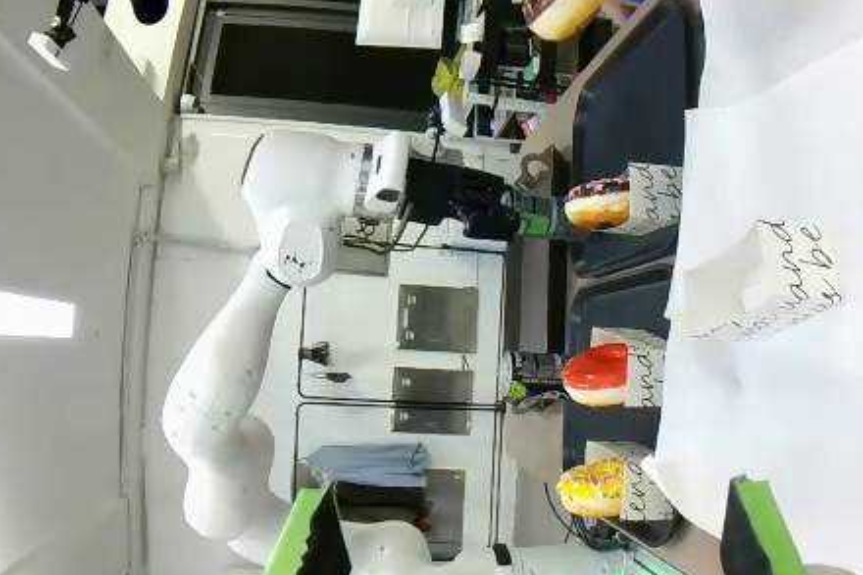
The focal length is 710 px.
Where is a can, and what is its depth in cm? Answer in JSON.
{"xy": [530, 375], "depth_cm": 105.0}
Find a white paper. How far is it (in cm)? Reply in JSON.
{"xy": [838, 116], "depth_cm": 39.7}
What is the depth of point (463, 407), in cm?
464.2
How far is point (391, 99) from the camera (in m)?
4.788
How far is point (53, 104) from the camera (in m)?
3.152
